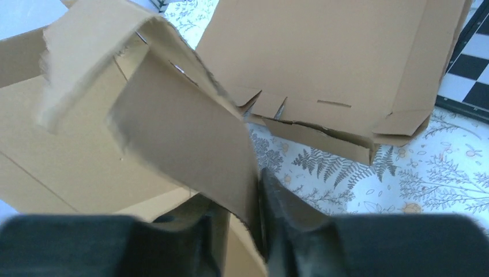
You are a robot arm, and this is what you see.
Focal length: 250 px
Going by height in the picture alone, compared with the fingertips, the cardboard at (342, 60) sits higher.
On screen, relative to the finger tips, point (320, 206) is lower.
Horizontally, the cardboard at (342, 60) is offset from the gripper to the right.
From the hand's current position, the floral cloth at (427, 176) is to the right.
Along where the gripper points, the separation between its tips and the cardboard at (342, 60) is 12.6in.
